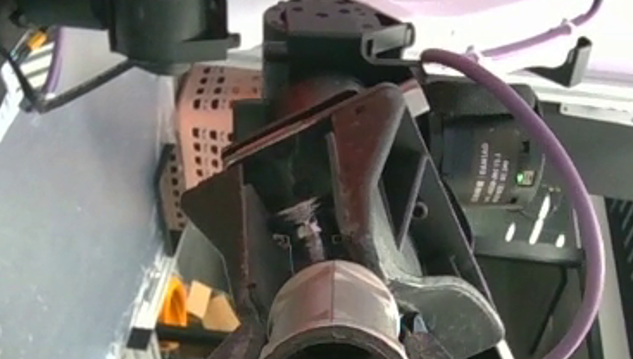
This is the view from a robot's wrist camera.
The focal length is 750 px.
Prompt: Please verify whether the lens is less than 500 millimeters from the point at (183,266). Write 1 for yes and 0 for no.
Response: 0

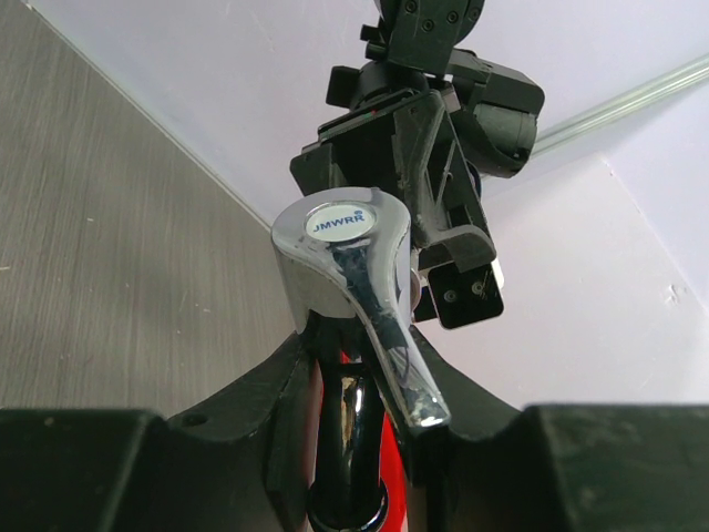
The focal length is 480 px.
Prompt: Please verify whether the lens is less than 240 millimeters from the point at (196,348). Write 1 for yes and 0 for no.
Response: 0

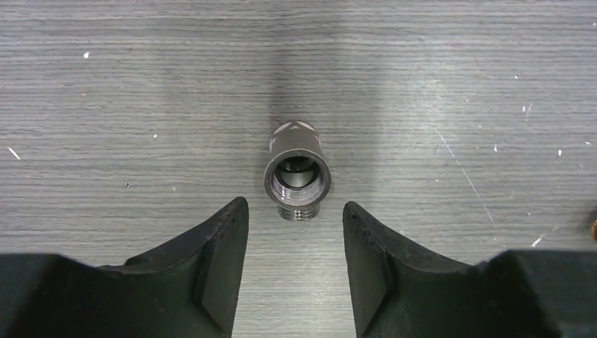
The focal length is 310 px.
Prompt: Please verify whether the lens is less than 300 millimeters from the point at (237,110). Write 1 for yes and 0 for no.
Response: 1

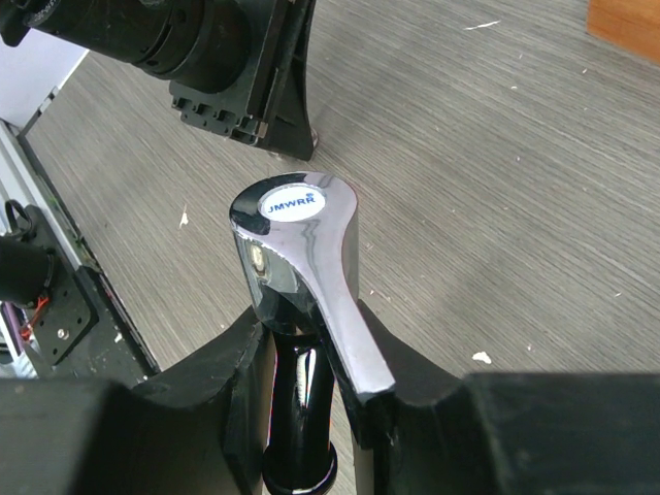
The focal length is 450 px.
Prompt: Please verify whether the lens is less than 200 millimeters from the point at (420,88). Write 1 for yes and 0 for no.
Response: 0

